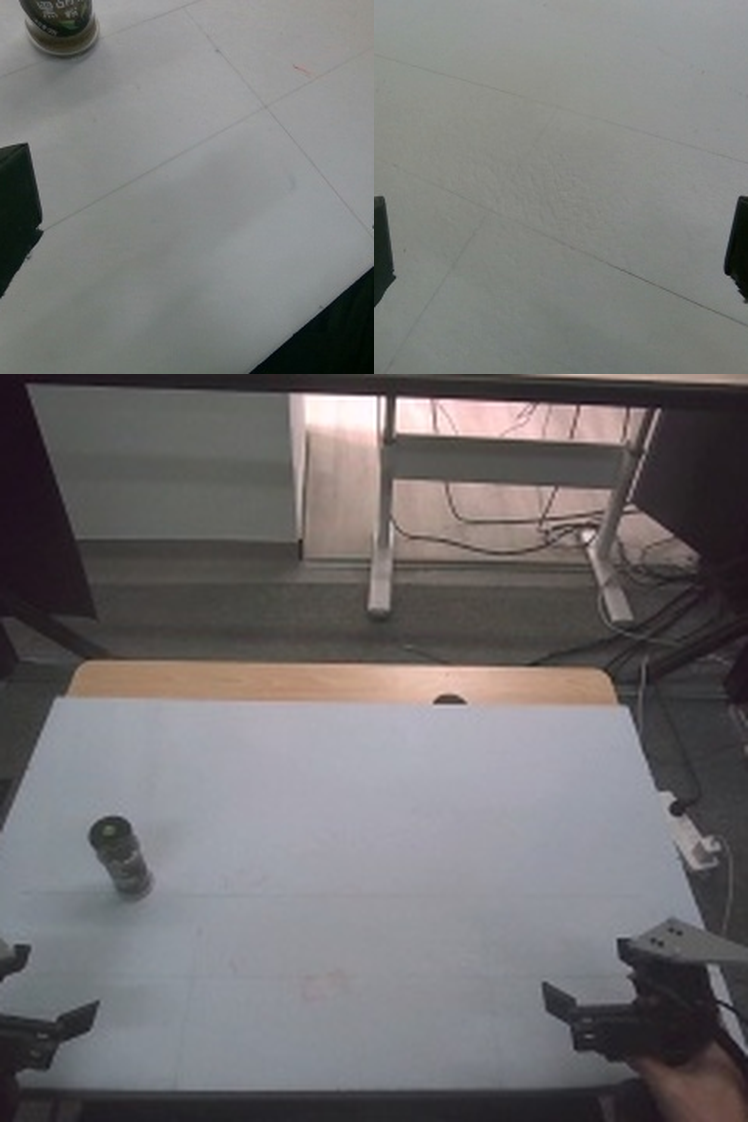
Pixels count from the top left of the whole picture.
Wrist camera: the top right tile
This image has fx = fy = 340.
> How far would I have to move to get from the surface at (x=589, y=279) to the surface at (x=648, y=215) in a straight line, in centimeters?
That's roughly 5.1 centimetres.
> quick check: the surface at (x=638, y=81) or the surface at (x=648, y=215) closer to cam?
It looks like the surface at (x=648, y=215) is nearer.
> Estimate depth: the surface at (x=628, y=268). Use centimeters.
18.4 centimetres from the camera.
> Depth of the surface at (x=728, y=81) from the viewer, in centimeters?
About 25.2 centimetres from the camera.
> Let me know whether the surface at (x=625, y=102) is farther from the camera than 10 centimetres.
yes
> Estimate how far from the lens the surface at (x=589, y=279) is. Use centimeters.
Roughly 18.1 centimetres.
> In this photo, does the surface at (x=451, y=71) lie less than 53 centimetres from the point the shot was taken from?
yes
